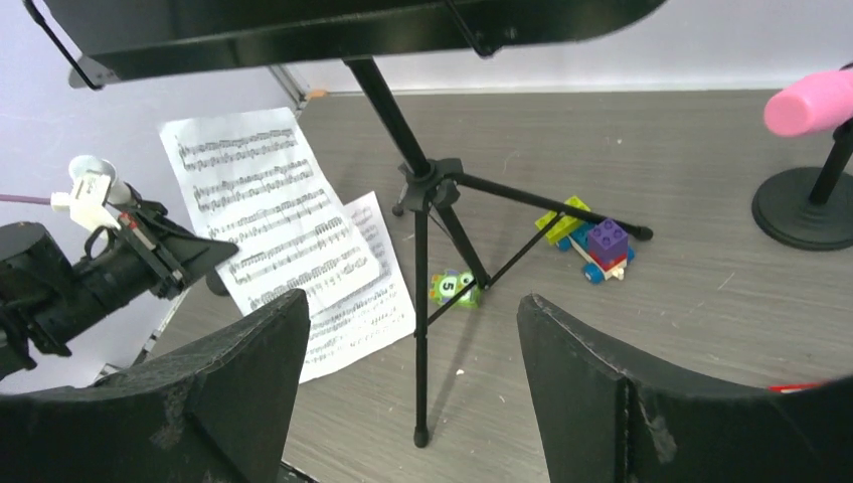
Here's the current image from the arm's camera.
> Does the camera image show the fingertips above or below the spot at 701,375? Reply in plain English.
In the camera image, the fingertips are above the spot at 701,375.
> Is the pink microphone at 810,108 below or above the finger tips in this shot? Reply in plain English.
The pink microphone at 810,108 appears above the finger tips in the shot.
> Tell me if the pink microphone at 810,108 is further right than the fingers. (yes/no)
yes
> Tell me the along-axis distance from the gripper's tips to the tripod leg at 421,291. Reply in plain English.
Depth-wise, along the approach, the tripod leg at 421,291 lies in front of the fingers by 0.173 m.
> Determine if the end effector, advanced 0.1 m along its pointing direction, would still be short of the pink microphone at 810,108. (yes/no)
yes
